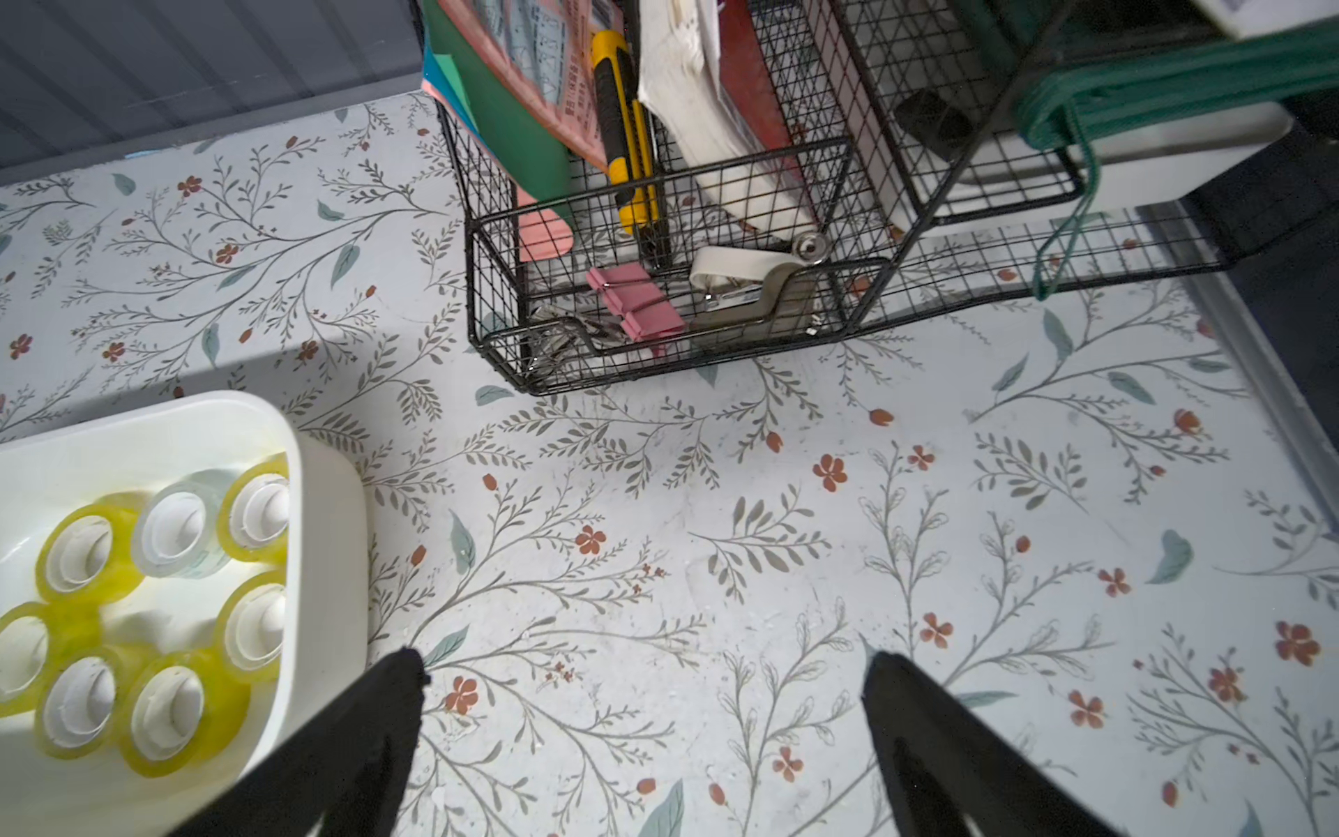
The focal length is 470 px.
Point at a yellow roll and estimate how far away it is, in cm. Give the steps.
Position in the image: (178, 719)
Opposite edges: (138, 677), (217, 753)
Size in pixels = √((217 - 138)² + (753 - 677)²) = 110 px
Physical size ≈ 5.2 cm
Distance from the camera = focal length × physical size / size in pixels = 470 × 5.2 / 110 = 22.2 cm
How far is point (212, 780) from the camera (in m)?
0.219
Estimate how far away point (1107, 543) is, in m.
0.224
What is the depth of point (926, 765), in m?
0.077
